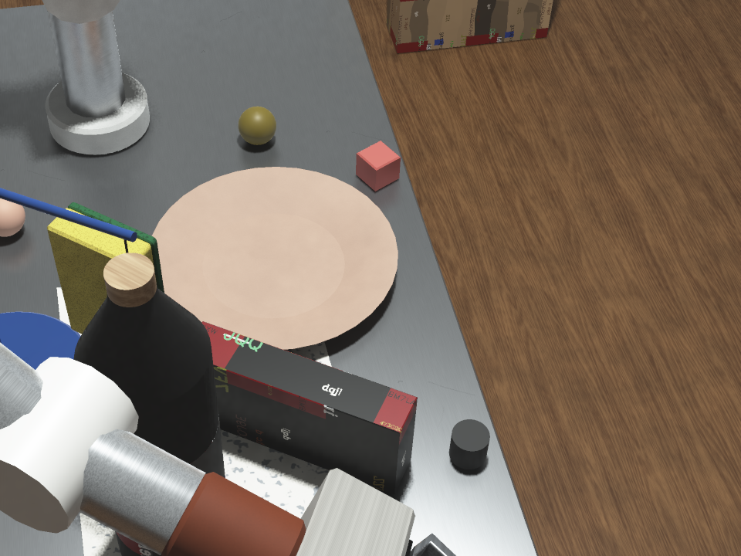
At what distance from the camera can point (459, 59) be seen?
247.0cm

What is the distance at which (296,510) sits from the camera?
3.173 ft

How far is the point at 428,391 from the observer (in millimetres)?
1052

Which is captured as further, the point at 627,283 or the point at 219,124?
the point at 627,283

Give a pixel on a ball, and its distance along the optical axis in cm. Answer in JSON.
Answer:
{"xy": [257, 125], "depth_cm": 122.8}

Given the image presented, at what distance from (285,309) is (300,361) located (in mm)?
154

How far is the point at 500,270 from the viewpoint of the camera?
2082 millimetres

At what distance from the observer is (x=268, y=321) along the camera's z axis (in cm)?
108.9

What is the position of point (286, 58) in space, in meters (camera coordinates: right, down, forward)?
(-0.095, -0.248, 1.356)

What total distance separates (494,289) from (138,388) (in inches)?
53.51

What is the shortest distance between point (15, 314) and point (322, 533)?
0.590 m

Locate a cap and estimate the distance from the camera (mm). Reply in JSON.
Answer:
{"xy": [469, 444], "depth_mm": 983}

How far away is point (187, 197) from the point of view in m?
1.173

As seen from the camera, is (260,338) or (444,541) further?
(260,338)

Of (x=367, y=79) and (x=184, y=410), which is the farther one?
(x=367, y=79)

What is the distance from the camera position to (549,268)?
6.854 feet

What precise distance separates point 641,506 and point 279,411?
3.192 ft

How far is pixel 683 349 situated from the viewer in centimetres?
197.8

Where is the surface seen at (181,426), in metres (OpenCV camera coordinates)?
(-0.122, 0.096, 0.776)
